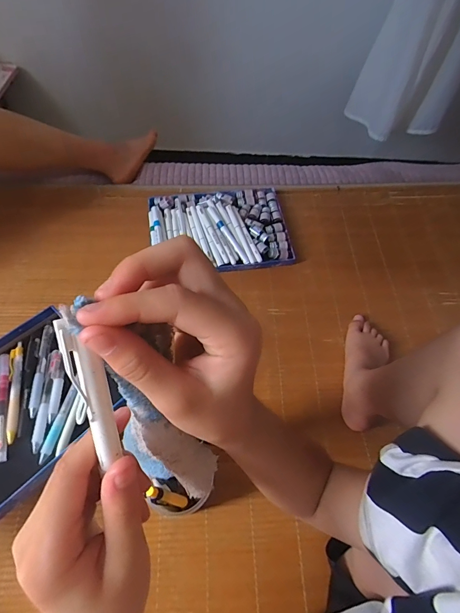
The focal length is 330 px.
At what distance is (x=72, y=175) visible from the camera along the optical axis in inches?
28.92

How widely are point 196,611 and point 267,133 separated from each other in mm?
1483

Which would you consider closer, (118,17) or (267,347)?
(267,347)

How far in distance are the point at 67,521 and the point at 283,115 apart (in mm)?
1433

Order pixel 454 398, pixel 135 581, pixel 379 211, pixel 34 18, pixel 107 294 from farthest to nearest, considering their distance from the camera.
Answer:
1. pixel 34 18
2. pixel 379 211
3. pixel 454 398
4. pixel 135 581
5. pixel 107 294

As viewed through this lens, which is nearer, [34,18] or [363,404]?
[363,404]

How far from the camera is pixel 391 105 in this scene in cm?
92.5

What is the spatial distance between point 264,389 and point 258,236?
11.61 inches

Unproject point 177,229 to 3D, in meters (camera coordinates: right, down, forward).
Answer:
(-0.104, -0.153, 0.646)

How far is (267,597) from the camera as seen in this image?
391mm

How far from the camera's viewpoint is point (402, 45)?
87.4cm

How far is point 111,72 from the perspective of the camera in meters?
1.322

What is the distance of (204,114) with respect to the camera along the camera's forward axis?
4.717 ft

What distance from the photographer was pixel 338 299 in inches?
23.86

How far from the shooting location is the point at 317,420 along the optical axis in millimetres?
500

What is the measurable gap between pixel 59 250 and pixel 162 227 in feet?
0.662

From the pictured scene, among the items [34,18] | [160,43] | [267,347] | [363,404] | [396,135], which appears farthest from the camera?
[160,43]

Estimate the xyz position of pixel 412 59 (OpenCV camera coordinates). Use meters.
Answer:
(0.482, -0.652, 0.860)

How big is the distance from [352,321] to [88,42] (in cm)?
143.4

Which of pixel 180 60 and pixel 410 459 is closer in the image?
pixel 410 459

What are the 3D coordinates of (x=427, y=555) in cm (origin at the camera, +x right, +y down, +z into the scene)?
(10.9, 13.7, 17.9)

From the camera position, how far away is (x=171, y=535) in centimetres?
41.4

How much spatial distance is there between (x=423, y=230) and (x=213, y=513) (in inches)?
24.09
